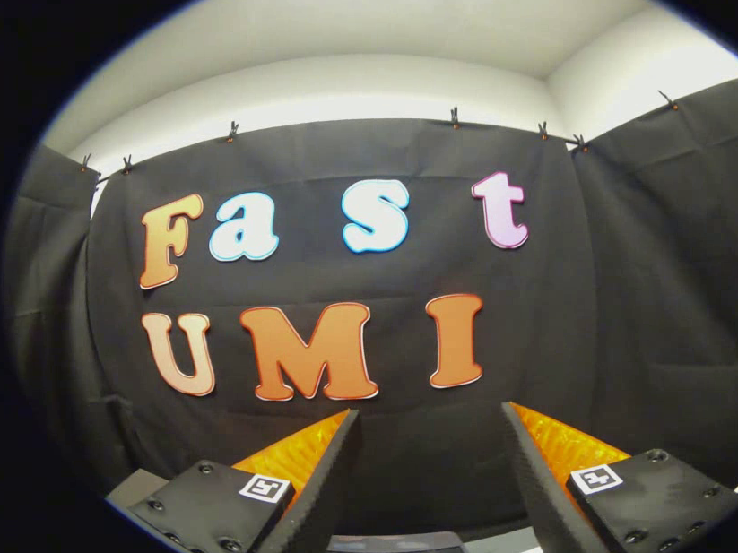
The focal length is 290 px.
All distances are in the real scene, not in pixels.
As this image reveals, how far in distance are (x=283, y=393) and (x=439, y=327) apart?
49.9cm

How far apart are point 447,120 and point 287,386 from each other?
1152 mm

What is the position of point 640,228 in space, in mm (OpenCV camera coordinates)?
(958, -219, 679)

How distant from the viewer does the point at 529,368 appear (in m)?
0.774

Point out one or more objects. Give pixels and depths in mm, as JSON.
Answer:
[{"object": "booth wall", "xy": [653, 301], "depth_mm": 620}]

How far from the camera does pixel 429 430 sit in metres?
0.735

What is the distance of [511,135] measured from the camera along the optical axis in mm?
909

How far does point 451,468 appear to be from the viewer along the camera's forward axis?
2.341ft

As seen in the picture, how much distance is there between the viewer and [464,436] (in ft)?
2.407

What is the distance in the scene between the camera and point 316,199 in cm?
83.0

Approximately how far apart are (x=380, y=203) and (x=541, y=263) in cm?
56.8

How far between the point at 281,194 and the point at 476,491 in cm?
133.6

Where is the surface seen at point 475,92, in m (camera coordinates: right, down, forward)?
(0.463, -1.073, 1.086)

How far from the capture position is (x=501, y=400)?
75.6cm

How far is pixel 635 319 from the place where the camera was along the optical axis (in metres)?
0.678
